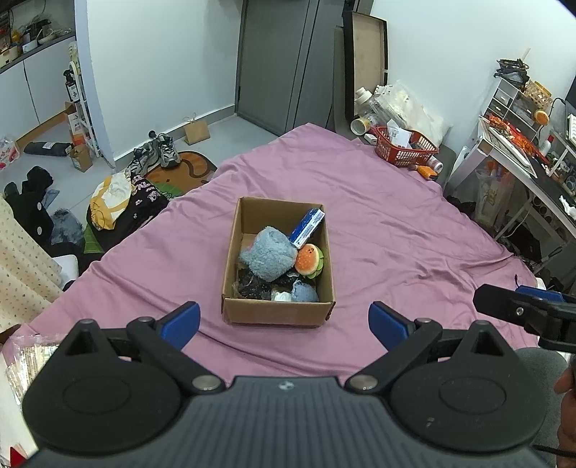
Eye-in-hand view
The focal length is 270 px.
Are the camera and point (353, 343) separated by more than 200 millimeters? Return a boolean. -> true
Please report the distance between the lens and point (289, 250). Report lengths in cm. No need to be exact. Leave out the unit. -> 43
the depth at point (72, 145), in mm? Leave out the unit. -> 1260
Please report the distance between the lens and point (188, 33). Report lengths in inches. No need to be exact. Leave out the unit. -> 41
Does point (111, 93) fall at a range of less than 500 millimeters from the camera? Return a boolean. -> false
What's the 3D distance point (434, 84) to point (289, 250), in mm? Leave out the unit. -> 1035
